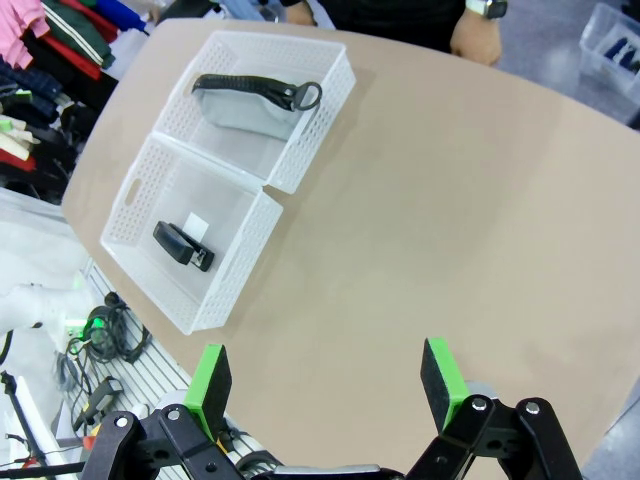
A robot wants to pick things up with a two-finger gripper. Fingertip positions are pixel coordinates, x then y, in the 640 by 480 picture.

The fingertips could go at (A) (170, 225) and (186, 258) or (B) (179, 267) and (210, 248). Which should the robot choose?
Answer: B

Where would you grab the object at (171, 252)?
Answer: [[168, 261], [187, 221]]

